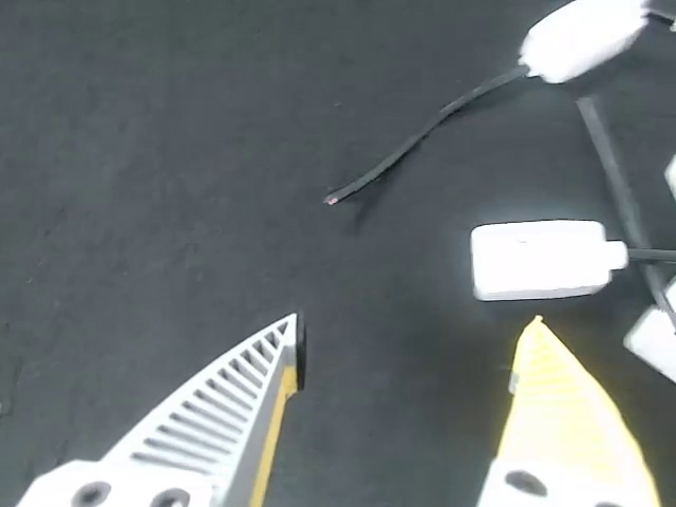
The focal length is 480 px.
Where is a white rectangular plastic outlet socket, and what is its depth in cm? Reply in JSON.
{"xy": [539, 261], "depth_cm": 17.9}
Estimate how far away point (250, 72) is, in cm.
24.3
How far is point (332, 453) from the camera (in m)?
0.185
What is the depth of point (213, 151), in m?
0.230
